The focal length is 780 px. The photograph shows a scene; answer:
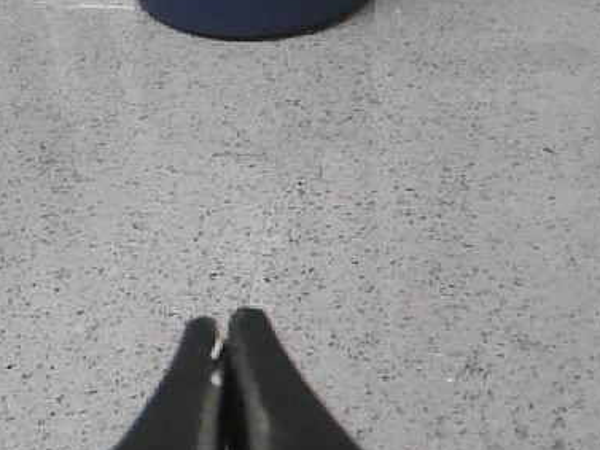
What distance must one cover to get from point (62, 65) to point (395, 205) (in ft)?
0.69

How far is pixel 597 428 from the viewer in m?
0.27

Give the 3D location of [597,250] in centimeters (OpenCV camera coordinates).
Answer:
(11.8, 0.9, 33.1)

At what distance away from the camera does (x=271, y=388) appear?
0.09 m

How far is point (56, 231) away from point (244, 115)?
11.5 cm

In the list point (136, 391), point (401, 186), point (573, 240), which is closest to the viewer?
point (136, 391)

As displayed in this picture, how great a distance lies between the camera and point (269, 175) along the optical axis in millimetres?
362

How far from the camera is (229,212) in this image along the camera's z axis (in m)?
0.34

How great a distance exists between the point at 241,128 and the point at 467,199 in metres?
0.11

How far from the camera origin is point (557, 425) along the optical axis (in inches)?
10.76

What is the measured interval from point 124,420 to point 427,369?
10.6cm

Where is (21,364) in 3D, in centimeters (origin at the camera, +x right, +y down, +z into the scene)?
(-10.2, 5.1, 28.5)

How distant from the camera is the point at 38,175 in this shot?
36.1 centimetres

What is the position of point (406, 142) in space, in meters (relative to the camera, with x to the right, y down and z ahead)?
(0.051, -0.040, 0.380)

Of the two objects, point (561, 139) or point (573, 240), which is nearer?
point (573, 240)

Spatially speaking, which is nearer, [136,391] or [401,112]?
[136,391]

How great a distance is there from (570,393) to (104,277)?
0.18 metres

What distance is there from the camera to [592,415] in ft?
0.91

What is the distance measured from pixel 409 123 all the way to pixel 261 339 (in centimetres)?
30.0

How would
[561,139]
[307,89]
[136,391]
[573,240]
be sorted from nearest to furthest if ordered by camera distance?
[136,391] → [573,240] → [561,139] → [307,89]

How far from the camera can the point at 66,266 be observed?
0.32 metres

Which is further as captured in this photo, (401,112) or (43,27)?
(43,27)

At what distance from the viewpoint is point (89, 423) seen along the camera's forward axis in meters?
0.27
